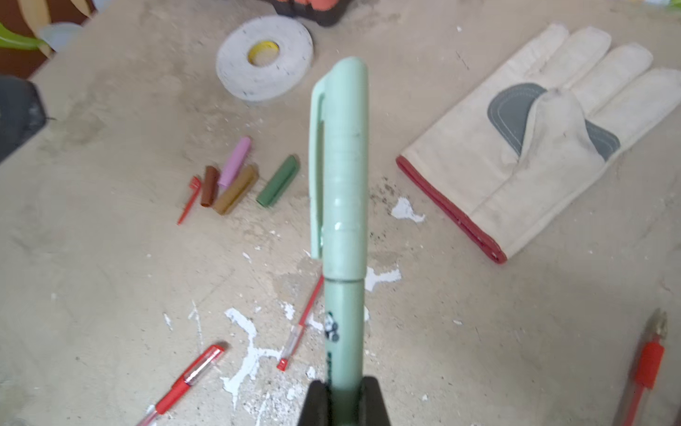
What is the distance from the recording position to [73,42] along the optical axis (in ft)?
1.529

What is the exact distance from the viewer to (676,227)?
0.853 ft

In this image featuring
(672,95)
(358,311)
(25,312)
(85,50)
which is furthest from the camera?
(85,50)

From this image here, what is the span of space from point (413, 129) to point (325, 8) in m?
0.176

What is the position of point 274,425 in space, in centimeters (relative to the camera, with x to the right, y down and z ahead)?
(-5.1, 15.4, 24.1)

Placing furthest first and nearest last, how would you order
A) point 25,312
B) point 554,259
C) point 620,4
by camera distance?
point 620,4
point 25,312
point 554,259

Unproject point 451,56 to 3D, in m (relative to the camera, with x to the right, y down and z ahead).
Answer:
(0.124, -0.164, 0.360)

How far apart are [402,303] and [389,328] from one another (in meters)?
0.022

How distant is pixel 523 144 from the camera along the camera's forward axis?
0.294 meters

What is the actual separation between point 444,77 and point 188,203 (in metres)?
0.300

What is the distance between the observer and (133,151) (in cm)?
36.8

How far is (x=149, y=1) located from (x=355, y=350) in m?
0.595

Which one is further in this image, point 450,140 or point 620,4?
point 620,4

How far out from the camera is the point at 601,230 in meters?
0.266

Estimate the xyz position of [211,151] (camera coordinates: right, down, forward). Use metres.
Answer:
(-0.144, -0.064, 0.353)

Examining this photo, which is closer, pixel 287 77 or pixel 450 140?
pixel 450 140

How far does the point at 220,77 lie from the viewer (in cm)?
38.4

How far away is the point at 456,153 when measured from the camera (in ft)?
0.990

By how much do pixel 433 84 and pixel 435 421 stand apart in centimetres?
29.8

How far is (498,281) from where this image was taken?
26.1cm

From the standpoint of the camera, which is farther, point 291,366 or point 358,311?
point 291,366

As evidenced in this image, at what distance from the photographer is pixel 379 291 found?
27.0 cm

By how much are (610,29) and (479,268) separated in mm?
294
